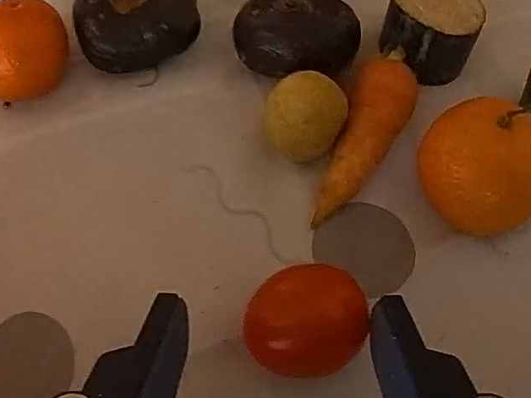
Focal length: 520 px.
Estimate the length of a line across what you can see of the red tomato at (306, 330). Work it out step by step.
Actual size ≈ 2.8 cm
Endpoints: (306, 264), (306, 377)
Apparent size = 377 − 264 = 113 px
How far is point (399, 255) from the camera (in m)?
0.149
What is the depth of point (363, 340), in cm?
12.0
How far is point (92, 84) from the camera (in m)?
0.180
